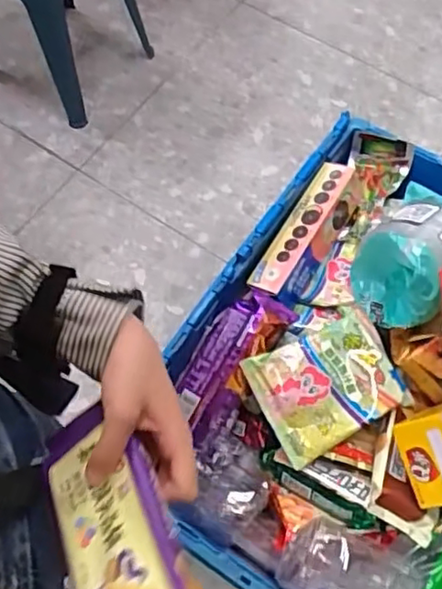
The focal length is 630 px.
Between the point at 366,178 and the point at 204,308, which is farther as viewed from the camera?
the point at 366,178

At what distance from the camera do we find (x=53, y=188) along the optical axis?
5.334ft

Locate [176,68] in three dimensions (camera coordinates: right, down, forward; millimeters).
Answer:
(-126, -644, 1768)

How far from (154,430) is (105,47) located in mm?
1556

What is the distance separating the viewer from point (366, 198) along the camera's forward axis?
85.2cm

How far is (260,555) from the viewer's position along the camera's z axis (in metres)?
0.779

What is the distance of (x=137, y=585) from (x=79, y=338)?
0.175 meters

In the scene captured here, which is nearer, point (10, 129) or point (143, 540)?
point (143, 540)

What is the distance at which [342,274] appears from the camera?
810 millimetres

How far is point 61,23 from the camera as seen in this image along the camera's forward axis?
140.4 cm

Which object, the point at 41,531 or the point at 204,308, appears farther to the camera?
the point at 204,308

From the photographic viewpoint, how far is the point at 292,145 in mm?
1681

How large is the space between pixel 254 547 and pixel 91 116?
50.10 inches

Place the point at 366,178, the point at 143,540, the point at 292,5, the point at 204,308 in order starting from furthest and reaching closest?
the point at 292,5 → the point at 366,178 → the point at 204,308 → the point at 143,540

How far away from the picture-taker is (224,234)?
5.069ft

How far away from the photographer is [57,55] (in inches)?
59.54

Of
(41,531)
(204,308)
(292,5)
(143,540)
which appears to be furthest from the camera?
(292,5)

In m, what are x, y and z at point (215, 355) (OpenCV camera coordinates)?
(-0.007, 0.073, 0.757)

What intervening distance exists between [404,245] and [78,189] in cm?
111.8

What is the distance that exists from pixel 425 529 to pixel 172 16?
1637 millimetres

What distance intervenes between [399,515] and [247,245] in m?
0.346

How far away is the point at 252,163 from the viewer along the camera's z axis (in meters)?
1.645

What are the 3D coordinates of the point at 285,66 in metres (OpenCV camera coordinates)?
(0.184, -0.649, 1.768)
